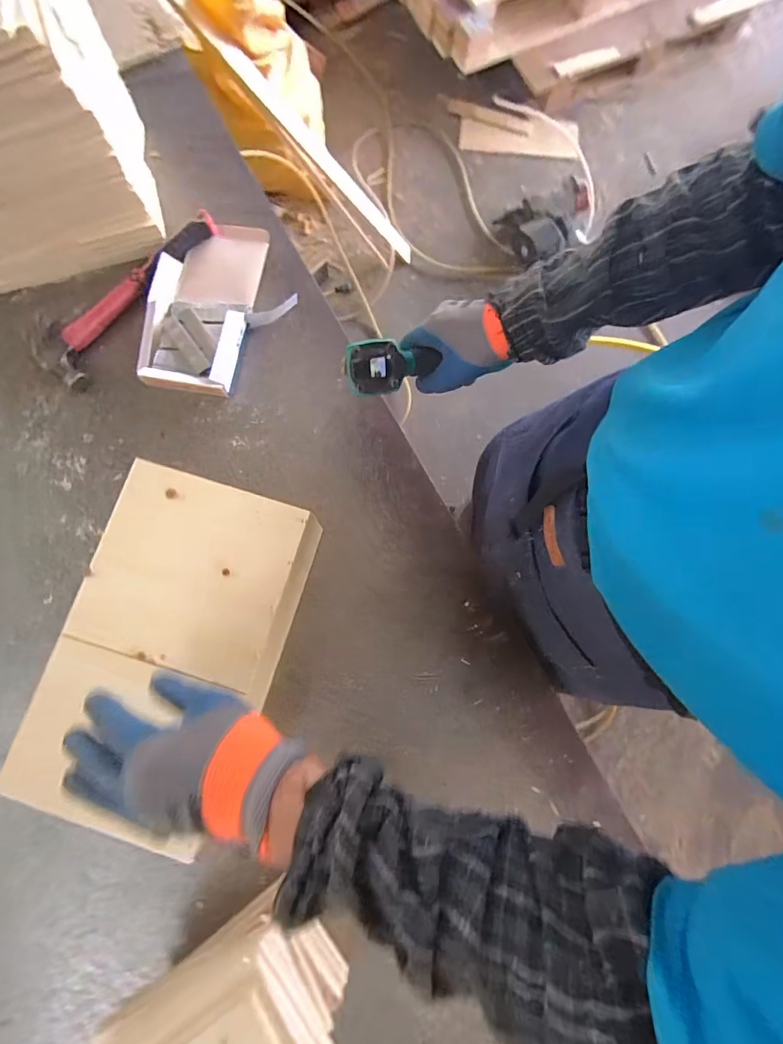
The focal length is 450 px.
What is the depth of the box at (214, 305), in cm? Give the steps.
Opposite edges: (223, 225), (178, 390)
True span across the view ≈ 24.9 cm
Span in pixels = √((223 - 178)² + (390 - 225)²) = 171 px
Depth = focal length × true span / span in pixels = 450 × 24.9 / 171 = 65.5 cm
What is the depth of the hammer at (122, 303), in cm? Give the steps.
Opposite edges: (205, 212), (62, 375)
True span across the view ≈ 31.8 cm
Span in pixels = √((205 - 62)² + (375 - 212)²) = 217 px
Depth = focal length × true span / span in pixels = 450 × 31.8 / 217 = 65.9 cm
